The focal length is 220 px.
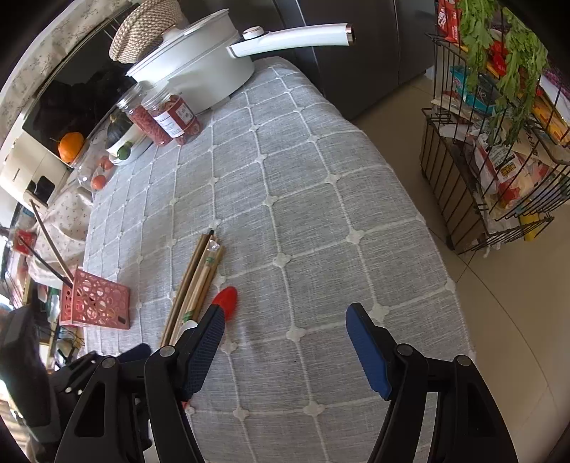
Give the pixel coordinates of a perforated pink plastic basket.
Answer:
(94,303)

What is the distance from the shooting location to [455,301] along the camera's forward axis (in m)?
0.143

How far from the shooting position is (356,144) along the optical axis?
22.7cm

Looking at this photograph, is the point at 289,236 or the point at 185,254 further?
the point at 185,254

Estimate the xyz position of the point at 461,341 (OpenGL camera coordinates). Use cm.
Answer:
(14.7, -7.7, -12.9)

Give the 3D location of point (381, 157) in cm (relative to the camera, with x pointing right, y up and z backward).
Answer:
(10.7, 10.5, -21.7)

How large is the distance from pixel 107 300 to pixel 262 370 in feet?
0.763

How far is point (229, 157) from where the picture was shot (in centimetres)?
28.2

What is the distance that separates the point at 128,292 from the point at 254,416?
0.823 ft

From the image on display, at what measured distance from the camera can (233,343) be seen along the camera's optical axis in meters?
0.195

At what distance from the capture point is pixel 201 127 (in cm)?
33.3

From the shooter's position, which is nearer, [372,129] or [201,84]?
[201,84]

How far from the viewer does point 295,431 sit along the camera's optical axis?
0.475ft

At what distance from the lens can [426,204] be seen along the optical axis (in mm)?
471

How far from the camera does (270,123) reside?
27.9 centimetres

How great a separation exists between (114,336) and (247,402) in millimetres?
253

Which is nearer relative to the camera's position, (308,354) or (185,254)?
(308,354)

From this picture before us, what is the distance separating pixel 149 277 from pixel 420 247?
324 millimetres
